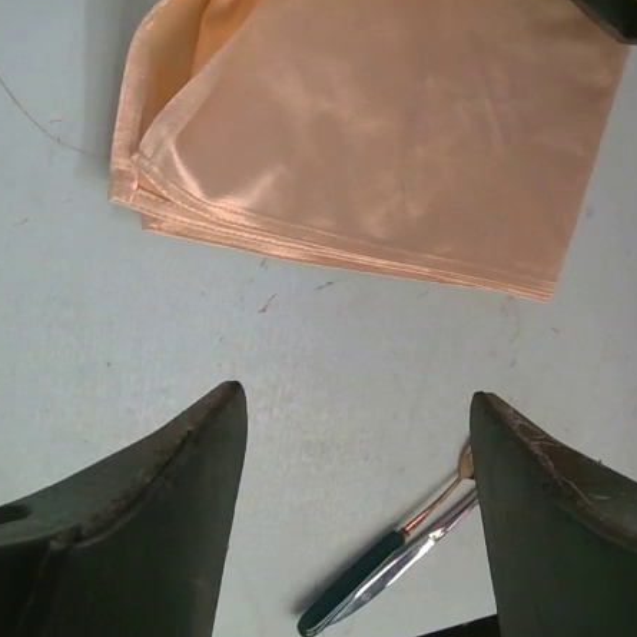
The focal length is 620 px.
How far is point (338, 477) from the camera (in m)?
0.353
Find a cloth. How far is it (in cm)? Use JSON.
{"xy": [361, 123], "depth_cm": 27.9}
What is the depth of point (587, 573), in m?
0.071
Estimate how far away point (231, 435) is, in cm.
13.2
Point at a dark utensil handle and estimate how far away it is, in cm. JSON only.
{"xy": [391, 543], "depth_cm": 38.8}
